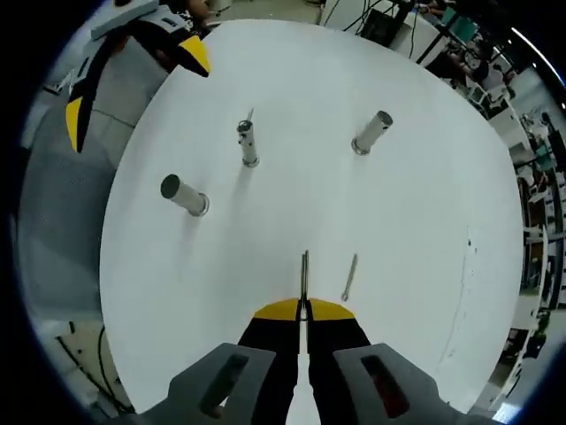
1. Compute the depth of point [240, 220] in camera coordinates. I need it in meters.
about 0.187 meters
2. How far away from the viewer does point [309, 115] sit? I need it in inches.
about 8.6 inches
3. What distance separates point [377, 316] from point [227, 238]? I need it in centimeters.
about 19.2 centimeters
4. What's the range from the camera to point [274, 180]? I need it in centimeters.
about 19.8 centimeters
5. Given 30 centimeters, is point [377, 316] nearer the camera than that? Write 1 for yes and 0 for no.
1
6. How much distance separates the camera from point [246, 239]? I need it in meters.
about 0.184 meters
